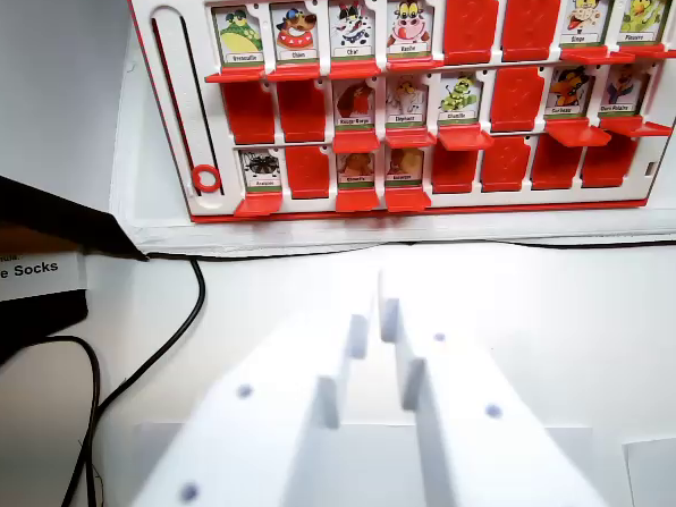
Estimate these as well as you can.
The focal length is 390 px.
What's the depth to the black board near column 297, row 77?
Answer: I can't answer that: there isn't a black board in the photo.
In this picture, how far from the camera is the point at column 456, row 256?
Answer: Close to 288 millimetres.
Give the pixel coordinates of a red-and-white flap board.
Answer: column 422, row 96
